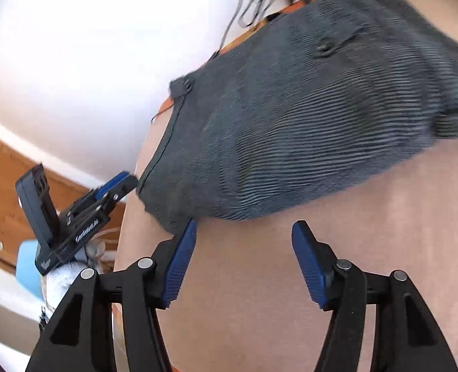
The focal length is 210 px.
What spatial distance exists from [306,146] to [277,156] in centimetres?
2.1

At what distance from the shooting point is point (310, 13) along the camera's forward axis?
140 mm

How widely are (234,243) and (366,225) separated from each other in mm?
96

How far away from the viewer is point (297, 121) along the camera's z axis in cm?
11.2

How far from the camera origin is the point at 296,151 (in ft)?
0.36

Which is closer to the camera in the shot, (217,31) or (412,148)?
(412,148)

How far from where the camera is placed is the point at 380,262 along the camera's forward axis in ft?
0.25

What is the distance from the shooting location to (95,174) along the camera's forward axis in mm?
1267

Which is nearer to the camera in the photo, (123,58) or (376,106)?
(376,106)

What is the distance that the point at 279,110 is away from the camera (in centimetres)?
13.0

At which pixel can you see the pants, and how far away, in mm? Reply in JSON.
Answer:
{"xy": [308, 127], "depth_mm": 105}

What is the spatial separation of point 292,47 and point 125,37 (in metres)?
0.45

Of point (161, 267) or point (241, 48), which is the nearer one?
point (161, 267)

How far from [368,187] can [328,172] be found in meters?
0.03

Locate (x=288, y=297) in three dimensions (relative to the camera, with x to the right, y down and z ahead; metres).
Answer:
(0.034, 0.066, 0.106)

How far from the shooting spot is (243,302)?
126mm

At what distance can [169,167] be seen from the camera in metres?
0.23

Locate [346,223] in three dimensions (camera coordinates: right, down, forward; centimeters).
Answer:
(6.3, 2.1, 9.9)
